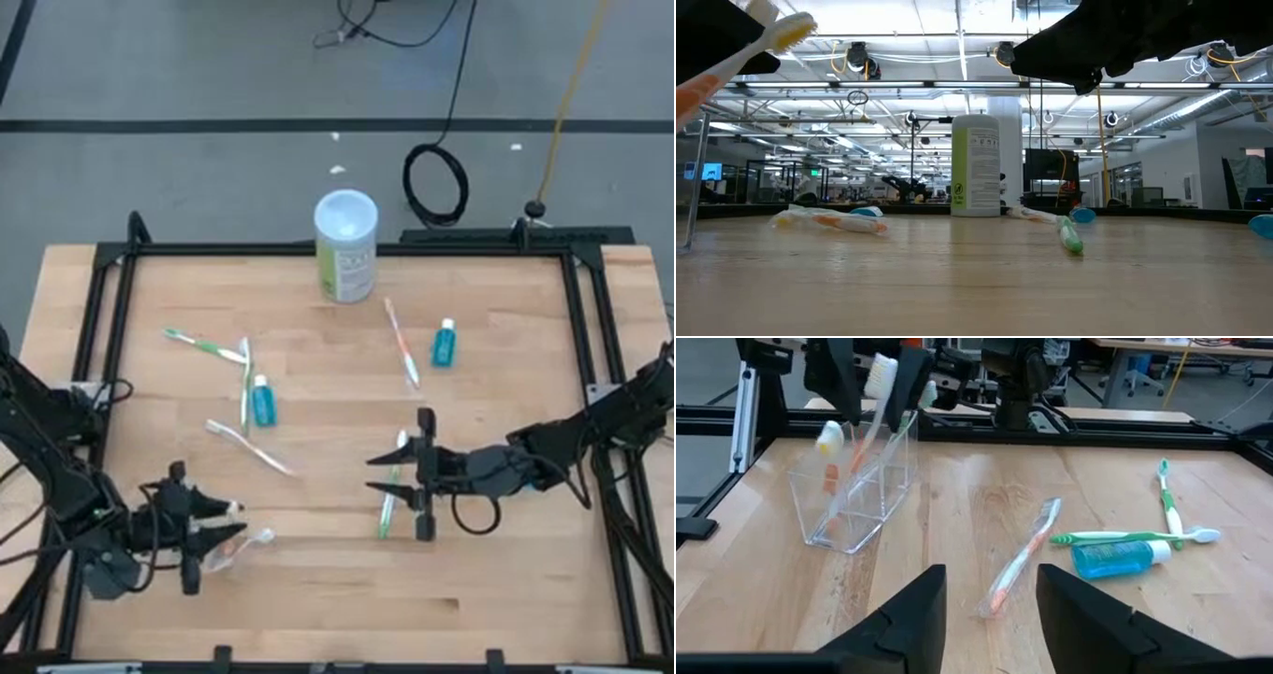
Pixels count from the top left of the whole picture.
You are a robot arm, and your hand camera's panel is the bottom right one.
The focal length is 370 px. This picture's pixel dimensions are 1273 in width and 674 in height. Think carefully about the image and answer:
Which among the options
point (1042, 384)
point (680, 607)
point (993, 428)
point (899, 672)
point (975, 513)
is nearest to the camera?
point (899, 672)

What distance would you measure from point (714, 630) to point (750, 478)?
234mm

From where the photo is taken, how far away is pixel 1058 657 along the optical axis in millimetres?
89

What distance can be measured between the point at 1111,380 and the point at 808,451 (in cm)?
238.1

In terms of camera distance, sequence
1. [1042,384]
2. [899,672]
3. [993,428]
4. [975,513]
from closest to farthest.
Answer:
[899,672] → [975,513] → [1042,384] → [993,428]

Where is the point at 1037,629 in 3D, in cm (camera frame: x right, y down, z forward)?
(4.9, 9.6, 28.7)

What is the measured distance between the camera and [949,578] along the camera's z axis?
12.77 inches

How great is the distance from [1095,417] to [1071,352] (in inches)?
61.97

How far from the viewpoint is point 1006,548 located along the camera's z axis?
1.193 feet

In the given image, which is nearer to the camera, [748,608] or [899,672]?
[899,672]

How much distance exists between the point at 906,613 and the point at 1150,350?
2.315 meters

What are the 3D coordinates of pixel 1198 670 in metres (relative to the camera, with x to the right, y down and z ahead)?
(0.027, 0.020, 0.046)

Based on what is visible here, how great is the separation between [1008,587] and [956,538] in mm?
82

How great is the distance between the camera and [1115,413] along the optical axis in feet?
2.336

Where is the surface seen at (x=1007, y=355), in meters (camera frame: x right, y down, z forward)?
(0.042, -0.199, 0.493)

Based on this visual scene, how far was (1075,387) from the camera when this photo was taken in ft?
12.294

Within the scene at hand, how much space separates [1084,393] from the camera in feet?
11.864

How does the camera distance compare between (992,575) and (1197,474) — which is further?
(1197,474)

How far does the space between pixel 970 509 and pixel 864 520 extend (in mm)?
118

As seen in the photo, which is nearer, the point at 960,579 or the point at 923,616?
the point at 923,616

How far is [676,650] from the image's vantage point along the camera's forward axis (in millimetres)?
243

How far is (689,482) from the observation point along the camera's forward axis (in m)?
1.882

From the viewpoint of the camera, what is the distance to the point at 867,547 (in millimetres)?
351
